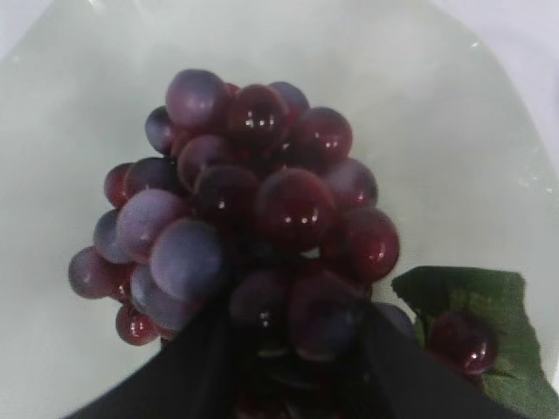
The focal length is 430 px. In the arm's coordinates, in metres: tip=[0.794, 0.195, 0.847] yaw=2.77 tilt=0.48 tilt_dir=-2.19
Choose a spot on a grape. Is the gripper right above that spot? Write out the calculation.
Grape: pixel (154, 209)
Spot straight below the gripper: (287, 308)
Gap right in the image ~ -0.035 m
Gap up in the image ~ 0.027 m
Image right, in the arm's axes = (cos(yaw), sin(yaw)) = (cos(2.77), sin(2.77)) = (-0.932, 0.363)
Image up, in the arm's axes = (-sin(yaw), cos(yaw)) = (-0.363, -0.932)
Move = gap right * image right + gap up * image up = -0.035 * (-0.932, 0.363) + 0.027 * (-0.363, -0.932) = (0.023, -0.038) m
Target = tip + move = (0.794, 0.195) + (0.023, -0.038) = (0.817, 0.157) m
Distance to move = sqrt(0.023**2 + (-0.038)**2) = 0.044 m
Lined up (within 0.02 m)? 0.044 >= 0.02, so no
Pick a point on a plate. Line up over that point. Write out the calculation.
Plate: pixel (447, 139)
Spot straight below the gripper: (287, 308)
Gap right in the image ~ 0.077 m
Gap up in the image ~ 0.063 m
Image right, in the arm's axes = (cos(yaw), sin(yaw)) = (cos(2.77), sin(2.77)) = (-0.932, 0.363)
Image up, in the arm's axes = (-sin(yaw), cos(yaw)) = (-0.363, -0.932)
Move = gap right * image right + gap up * image up = 0.077 * (-0.932, 0.363) + 0.063 * (-0.363, -0.932) = (-0.095, -0.031) m
Target = tip + move = (0.794, 0.195) + (-0.095, -0.031) = (0.699, 0.164) m
Distance to move = sqrt((-0.095)**2 + (-0.031)**2) = 0.100 m
Lined up already (within 0.02 m)? 0.100 >= 0.02, so no
